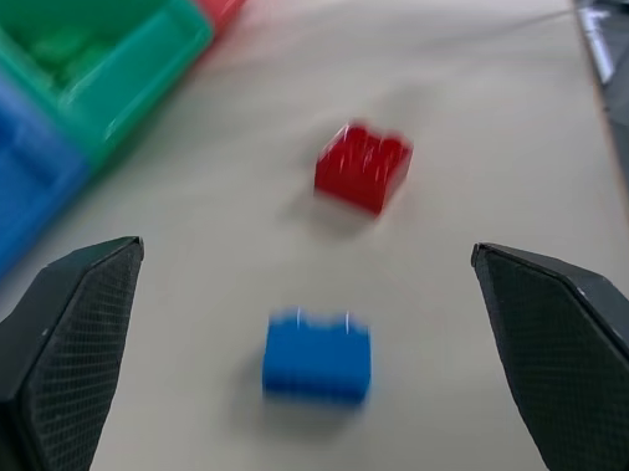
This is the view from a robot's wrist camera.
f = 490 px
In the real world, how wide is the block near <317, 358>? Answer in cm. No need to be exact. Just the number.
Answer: 3
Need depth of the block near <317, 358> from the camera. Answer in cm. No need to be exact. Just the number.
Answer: 15
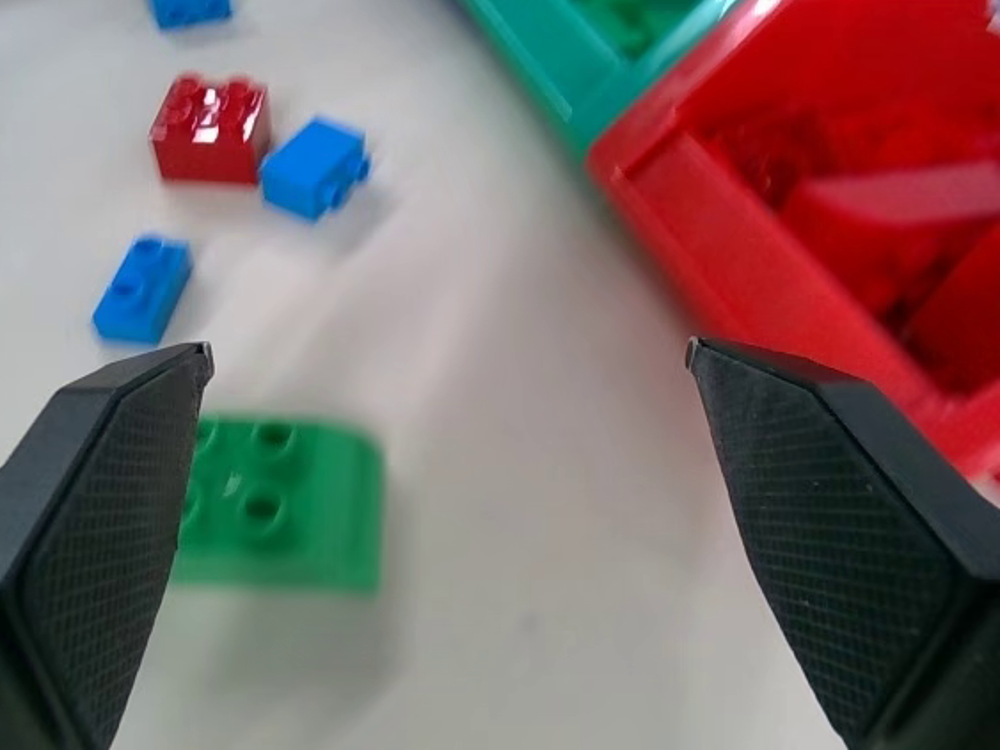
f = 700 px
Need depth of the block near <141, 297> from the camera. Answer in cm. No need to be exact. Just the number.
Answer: 18
